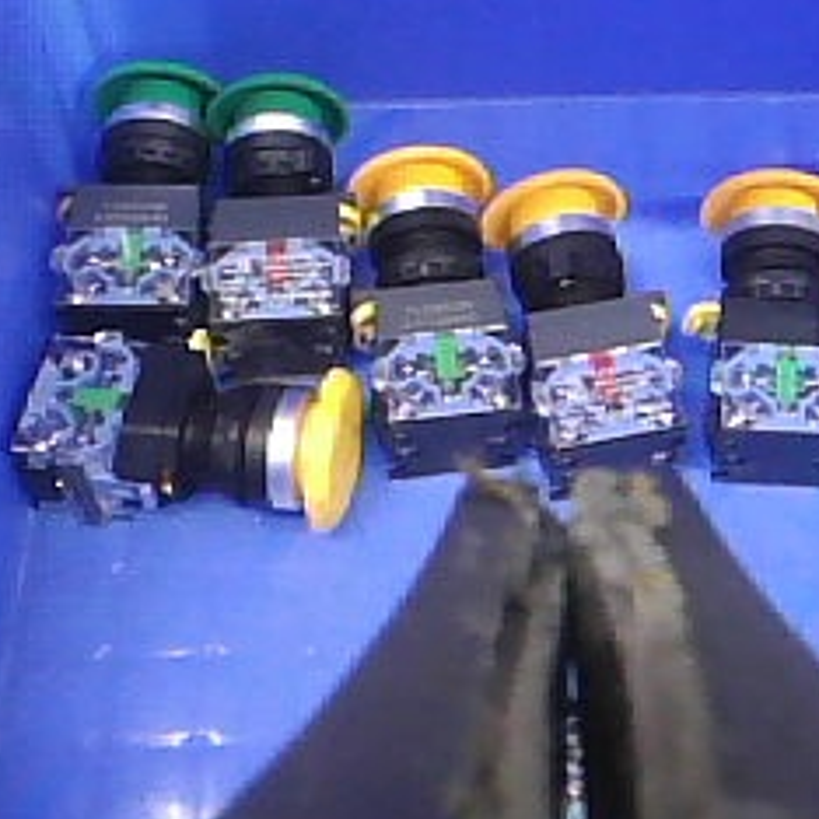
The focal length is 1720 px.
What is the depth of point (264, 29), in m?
0.468
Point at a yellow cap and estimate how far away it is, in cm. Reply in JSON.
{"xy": [540, 197], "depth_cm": 43.6}
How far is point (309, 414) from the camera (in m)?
0.396
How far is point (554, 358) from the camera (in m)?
0.410
